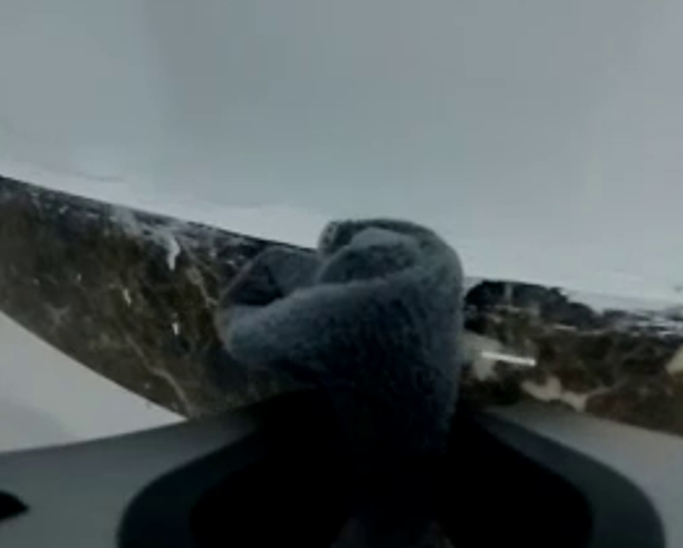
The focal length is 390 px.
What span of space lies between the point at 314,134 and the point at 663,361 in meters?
0.137

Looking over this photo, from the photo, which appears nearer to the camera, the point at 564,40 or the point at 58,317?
the point at 564,40

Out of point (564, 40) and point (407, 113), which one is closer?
point (564, 40)

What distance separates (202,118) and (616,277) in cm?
15.6

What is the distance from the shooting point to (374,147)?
11.8cm

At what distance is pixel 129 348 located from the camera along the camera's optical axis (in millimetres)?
205

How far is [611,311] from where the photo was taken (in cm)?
10.1

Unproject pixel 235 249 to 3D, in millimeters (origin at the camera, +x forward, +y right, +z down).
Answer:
(142, -38, -8)

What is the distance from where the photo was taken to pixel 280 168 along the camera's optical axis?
0.137 meters

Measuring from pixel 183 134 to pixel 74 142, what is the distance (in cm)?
8.1

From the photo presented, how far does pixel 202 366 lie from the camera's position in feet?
0.606

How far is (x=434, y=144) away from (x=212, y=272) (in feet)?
0.317

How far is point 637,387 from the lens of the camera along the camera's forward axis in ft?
0.355

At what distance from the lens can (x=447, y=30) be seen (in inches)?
3.58

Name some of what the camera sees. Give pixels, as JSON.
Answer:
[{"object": "grey cloth", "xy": [366, 332]}]

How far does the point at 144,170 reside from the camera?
0.166 m

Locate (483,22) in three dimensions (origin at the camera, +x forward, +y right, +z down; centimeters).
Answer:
(8.6, 3.7, -6.7)

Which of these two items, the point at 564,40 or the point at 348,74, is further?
the point at 348,74
